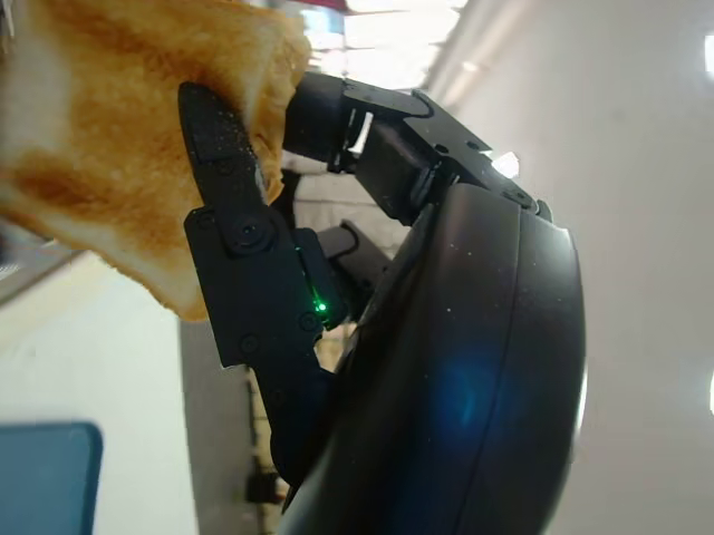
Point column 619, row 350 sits 73.2 in from the camera.
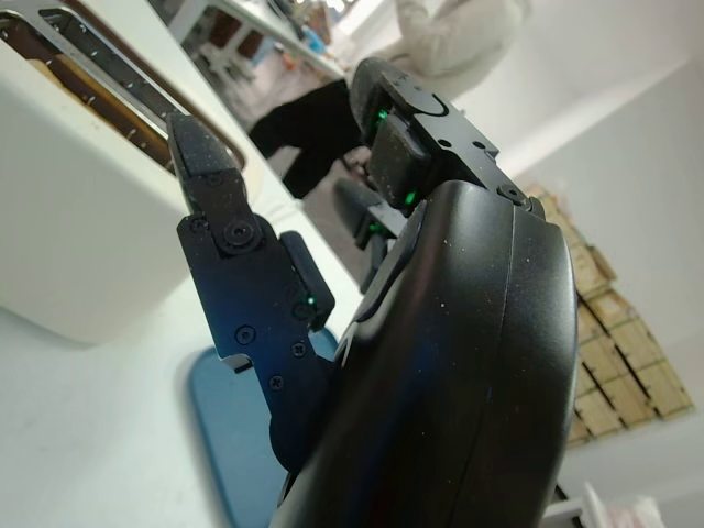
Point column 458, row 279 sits 2.5 in from the camera.
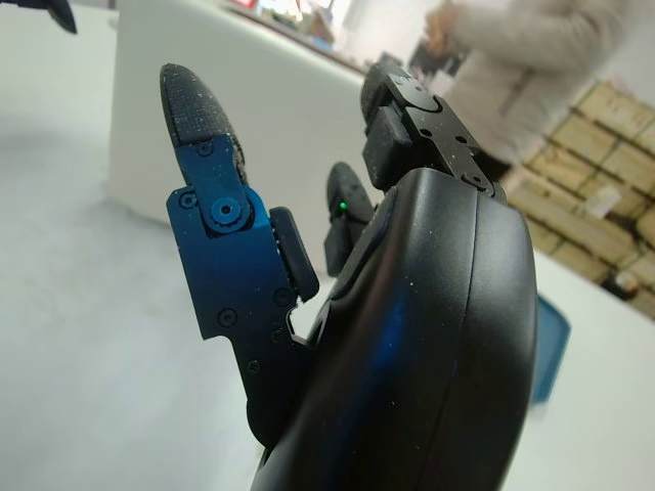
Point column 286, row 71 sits 6.9 in from the camera.
